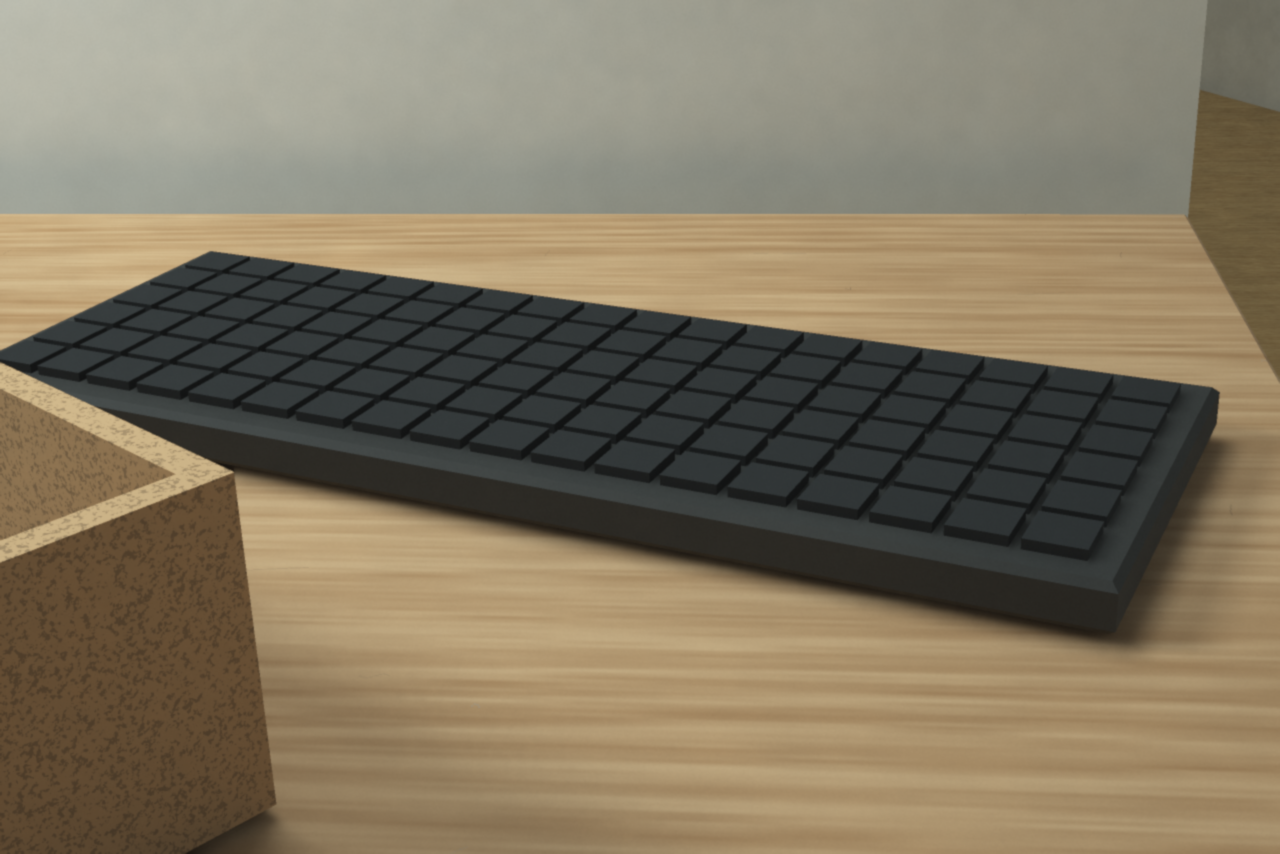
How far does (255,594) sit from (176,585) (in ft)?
0.402

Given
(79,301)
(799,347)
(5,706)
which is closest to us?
(5,706)

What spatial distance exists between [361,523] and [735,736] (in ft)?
0.478

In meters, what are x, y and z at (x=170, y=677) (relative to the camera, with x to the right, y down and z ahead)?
(-0.089, 0.048, 0.355)

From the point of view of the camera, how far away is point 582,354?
569 millimetres

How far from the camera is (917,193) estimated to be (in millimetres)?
802

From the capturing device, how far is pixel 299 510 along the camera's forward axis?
516 mm

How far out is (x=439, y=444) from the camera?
51.2 cm

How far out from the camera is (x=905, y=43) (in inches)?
30.58

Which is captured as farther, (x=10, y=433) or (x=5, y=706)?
(x=10, y=433)

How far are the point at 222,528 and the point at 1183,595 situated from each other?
0.236 meters

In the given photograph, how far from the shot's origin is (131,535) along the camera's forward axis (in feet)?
1.116

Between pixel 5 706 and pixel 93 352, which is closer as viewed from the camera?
pixel 5 706

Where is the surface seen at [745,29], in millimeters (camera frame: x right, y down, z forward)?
(44, -166, 781)

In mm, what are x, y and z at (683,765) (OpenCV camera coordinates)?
(9, 72, 396)

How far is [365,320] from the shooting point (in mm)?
597

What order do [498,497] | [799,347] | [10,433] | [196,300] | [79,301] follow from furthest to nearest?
[79,301] → [196,300] → [799,347] → [498,497] → [10,433]

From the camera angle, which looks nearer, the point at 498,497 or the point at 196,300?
the point at 498,497

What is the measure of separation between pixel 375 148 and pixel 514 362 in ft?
0.939

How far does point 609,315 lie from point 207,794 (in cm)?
26.1

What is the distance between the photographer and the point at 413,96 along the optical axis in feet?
2.645

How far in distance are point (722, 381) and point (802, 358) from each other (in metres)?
0.029

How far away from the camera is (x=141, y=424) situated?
0.546 meters
